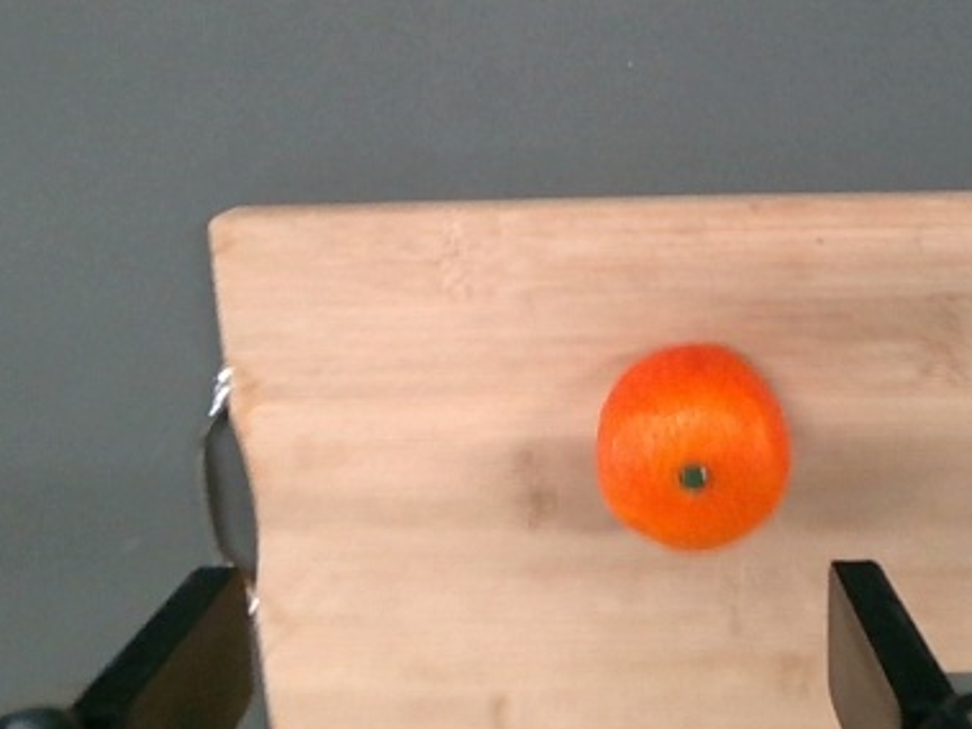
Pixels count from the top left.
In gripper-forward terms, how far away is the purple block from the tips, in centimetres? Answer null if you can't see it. null
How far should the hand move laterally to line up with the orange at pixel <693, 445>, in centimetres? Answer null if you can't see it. 3.9 centimetres to the right.
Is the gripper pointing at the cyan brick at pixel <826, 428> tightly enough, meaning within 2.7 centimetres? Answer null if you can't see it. null
